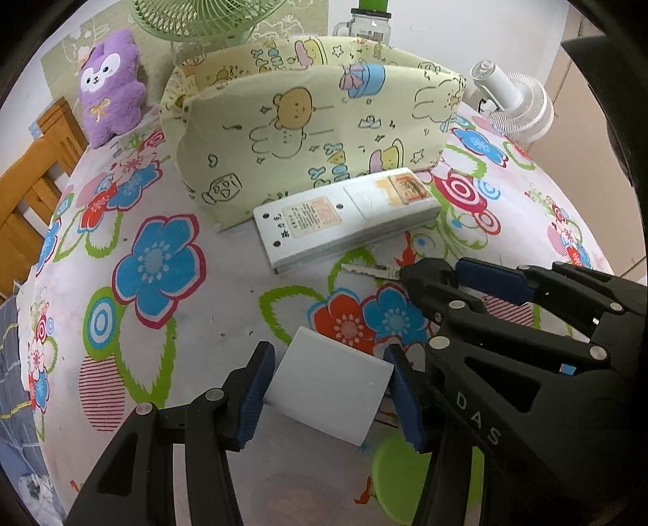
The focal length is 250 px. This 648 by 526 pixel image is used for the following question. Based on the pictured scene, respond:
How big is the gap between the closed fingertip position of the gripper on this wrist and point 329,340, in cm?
2.9

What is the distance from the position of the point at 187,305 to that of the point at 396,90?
17.9cm

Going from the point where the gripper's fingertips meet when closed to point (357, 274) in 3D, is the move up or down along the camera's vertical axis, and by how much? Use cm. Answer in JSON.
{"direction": "up", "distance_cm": 4.0}

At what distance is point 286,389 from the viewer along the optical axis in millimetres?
92

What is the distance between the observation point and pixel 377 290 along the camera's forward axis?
14.4cm

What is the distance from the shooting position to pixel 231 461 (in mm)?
99

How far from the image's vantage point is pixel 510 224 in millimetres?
176

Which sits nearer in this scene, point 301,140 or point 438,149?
point 301,140

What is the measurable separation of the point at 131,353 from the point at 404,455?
17.1cm

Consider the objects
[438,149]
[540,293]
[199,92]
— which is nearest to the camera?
[199,92]

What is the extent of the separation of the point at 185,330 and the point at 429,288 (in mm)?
139

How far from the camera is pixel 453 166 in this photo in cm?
20.6

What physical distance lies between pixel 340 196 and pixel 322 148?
0.107 feet

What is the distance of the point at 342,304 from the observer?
0.459ft

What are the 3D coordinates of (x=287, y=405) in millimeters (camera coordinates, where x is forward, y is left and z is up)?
(90, 16, -49)

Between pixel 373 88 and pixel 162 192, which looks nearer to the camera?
pixel 373 88

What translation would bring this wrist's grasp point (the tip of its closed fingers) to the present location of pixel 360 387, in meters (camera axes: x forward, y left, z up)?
(-0.038, -0.014, -0.007)

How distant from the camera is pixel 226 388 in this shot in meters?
0.080

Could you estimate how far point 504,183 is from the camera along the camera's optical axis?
0.668ft

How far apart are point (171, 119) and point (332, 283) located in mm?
122

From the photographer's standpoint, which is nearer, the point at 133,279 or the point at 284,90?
the point at 284,90

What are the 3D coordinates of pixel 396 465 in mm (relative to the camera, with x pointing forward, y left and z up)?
(97, -35, -92)

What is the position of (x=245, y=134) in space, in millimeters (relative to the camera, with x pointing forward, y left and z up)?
(100, 39, 72)

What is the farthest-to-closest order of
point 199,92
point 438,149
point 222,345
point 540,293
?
point 438,149, point 222,345, point 540,293, point 199,92

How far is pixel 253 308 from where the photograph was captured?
0.137 meters

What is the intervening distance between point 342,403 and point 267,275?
8.7cm

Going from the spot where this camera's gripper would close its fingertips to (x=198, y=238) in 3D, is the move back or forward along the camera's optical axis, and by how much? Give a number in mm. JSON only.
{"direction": "forward", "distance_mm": 26}
